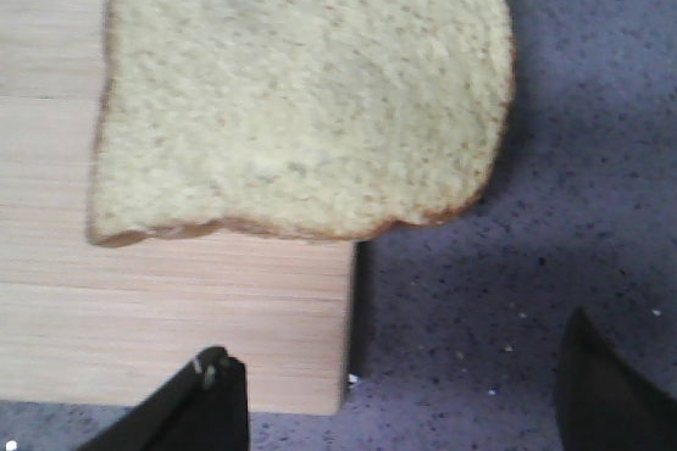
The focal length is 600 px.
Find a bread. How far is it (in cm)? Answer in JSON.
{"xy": [305, 90], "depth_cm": 21.7}
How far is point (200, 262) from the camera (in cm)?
22.2
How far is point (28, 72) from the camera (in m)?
0.228
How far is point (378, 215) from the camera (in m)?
0.208
